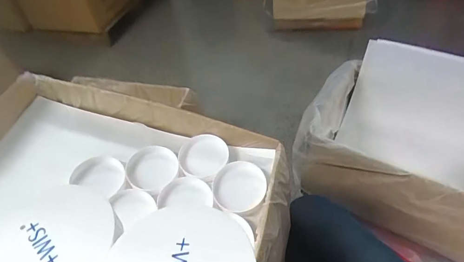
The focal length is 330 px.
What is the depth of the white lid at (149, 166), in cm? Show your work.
Endpoints: (125, 169), (178, 169)
Physical size: about 8.0 cm
Size in pixels = 178 - 125 = 53 px
Distance = focal length * physical size / size in pixels = 330 * 8.0 / 53 = 49.8 cm
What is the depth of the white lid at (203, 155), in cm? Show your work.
Endpoints: (178, 157), (229, 157)
Physical size: about 7.9 cm
Size in pixels = 229 - 178 = 51 px
Distance = focal length * physical size / size in pixels = 330 * 7.9 / 51 = 51.1 cm
